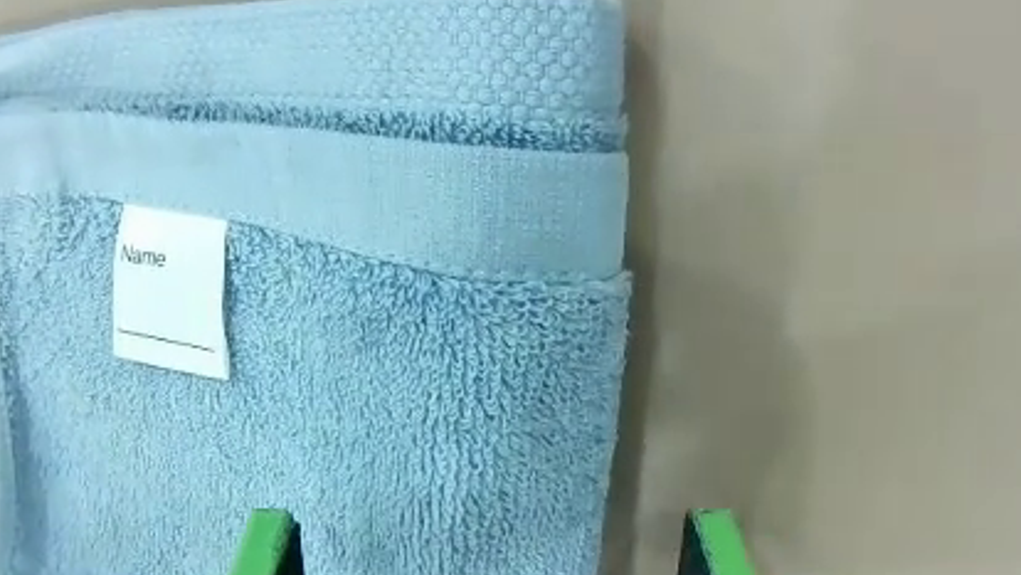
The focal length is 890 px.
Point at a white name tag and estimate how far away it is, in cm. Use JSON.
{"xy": [173, 294], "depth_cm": 16.9}
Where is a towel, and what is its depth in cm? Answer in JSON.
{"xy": [319, 364], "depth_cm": 15.6}
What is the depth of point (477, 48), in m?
0.13
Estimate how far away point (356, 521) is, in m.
0.16
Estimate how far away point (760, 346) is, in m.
0.14
